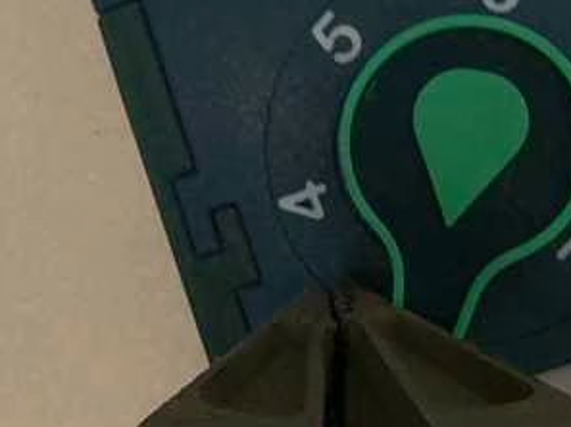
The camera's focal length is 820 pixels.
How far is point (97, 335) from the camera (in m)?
0.258
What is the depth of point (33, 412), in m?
0.262
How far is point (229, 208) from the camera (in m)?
0.160
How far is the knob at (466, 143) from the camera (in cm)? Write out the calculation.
Real size ≈ 4.5 cm
Edges: (376, 238), (559, 48)
Apparent size = √((559 - 376)² + (238 - 48)²) = 264 px
Distance = focal length · real size / apparent size = 820 · 4.5 / 264 = 14.0 cm
